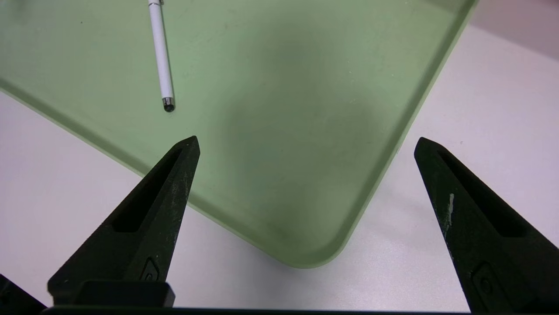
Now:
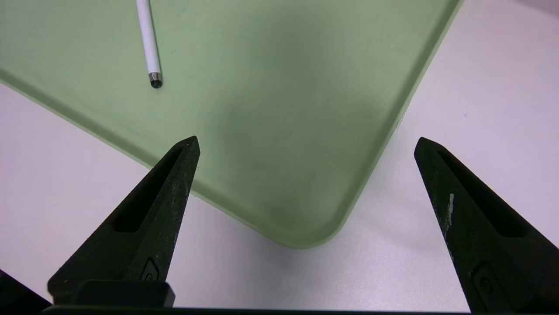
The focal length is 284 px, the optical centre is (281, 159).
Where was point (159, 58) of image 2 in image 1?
[172, 84]
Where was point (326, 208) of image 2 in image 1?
[328, 229]
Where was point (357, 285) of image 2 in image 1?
[357, 304]
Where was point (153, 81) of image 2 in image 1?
[166, 105]
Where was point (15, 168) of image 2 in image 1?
[31, 184]
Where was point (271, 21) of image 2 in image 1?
[279, 51]
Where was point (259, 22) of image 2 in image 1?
[267, 52]
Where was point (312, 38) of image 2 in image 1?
[317, 68]
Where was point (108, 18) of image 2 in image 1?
[125, 44]
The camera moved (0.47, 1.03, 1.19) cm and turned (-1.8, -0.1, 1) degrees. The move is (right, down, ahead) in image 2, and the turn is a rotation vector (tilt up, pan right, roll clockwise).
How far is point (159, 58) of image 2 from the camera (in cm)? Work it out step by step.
Match in image 1: (172, 84)
Lens distortion: small
Corrected for the turn = (172, 84) rotated by (1.8, 0.1, -1) degrees = (170, 76)
Shift in y = 76 - 58 = 18 px
Pixels from centre = 76 - 159 = -83 px
Depth = (focal length * move down - pixels from centre * move ahead) / shift = (284 * 1.03 - (-83) * 1.19) / 18 = (292.52 - (-98.77)) / 18 = 391.29 / 18 = 21.7 cm
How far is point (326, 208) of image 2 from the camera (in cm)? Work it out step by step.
Match in image 1: (328, 229)
Lens distortion: small
Corrected for the turn = (328, 229) rotated by (1.8, 0.1, -1) degrees = (329, 219)
Shift in y = 219 - 208 = 11 px
Pixels from centre = 219 - 159 = 60 px
Depth = (focal length * move down - pixels from centre * move ahead) / shift = (284 * 1.03 - 60 * 1.19) / 11 = (292.52 - 71.4) / 11 = 221.12 / 11 = 20.1 cm
